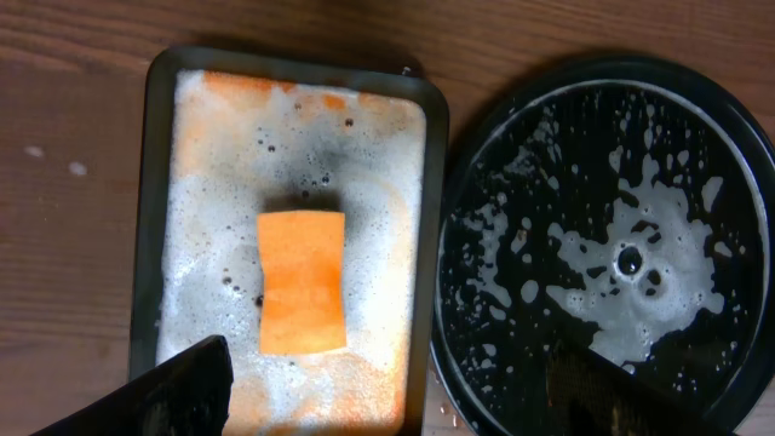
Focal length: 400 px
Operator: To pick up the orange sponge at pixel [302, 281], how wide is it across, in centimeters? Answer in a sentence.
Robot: Side to side, the width of the orange sponge at pixel [302, 281] is about 4.9 centimeters.
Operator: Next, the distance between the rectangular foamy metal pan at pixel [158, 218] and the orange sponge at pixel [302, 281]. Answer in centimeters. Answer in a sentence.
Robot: The orange sponge at pixel [302, 281] lies at a distance from the rectangular foamy metal pan at pixel [158, 218] of about 10.1 centimeters.
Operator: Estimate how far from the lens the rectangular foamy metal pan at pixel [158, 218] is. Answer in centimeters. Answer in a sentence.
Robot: The rectangular foamy metal pan at pixel [158, 218] has a depth from the camera of 25.1 centimeters.
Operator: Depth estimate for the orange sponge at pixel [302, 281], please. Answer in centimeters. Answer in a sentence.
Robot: From where the picture was taken, the orange sponge at pixel [302, 281] is about 25.3 centimeters away.
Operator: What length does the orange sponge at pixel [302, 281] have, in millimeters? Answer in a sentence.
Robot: The object referred to as the orange sponge at pixel [302, 281] is roughly 94 millimeters long.
